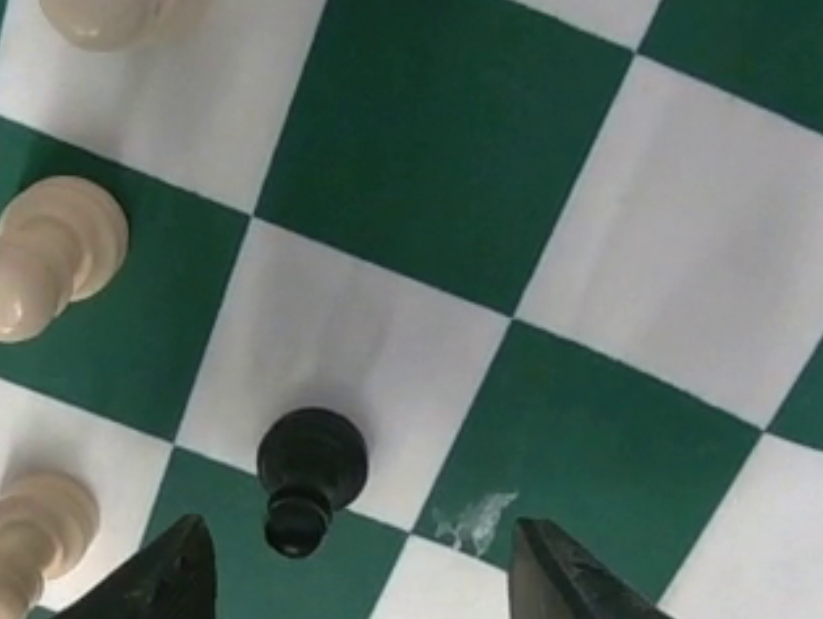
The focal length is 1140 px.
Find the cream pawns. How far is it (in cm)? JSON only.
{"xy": [40, 258], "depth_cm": 13.2}
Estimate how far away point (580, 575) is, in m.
0.115
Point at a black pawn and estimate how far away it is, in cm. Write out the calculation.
Position in the image: (305, 473)
Edge pixels: (266, 483), (363, 483)
Size in the image = 363 - 266 = 97 px
Real size ≈ 1.3 cm
Distance = focal length × real size / size in the image = 1140 × 1.3 / 97 = 15.3 cm
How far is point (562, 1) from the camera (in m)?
0.133
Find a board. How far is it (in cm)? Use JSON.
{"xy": [716, 232], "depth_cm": 14.4}
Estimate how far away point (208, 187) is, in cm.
14.7
